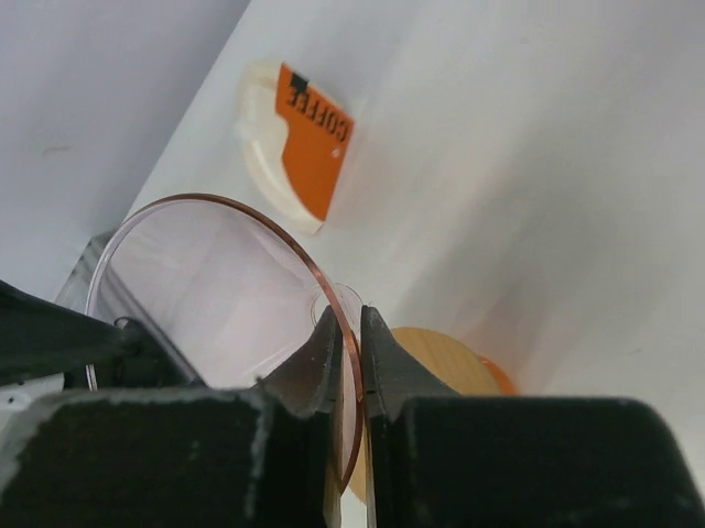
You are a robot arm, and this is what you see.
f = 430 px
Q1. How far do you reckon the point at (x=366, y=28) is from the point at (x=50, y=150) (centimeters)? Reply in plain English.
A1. Straight-line distance, the point at (x=366, y=28) to the point at (x=50, y=150): 48.8 centimeters.

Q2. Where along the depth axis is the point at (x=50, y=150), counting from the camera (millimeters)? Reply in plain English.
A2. The point at (x=50, y=150) lies at roughly 626 millimeters from the camera.

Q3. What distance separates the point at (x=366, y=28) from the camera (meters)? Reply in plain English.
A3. The range from the camera to the point at (x=366, y=28) is 0.544 meters.

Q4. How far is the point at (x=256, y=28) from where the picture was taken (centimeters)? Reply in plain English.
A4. Relative to the camera, the point at (x=256, y=28) sits at a depth of 65.1 centimeters.

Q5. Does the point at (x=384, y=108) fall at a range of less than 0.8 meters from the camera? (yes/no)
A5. Yes.

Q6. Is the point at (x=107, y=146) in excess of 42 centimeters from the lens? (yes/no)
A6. Yes.

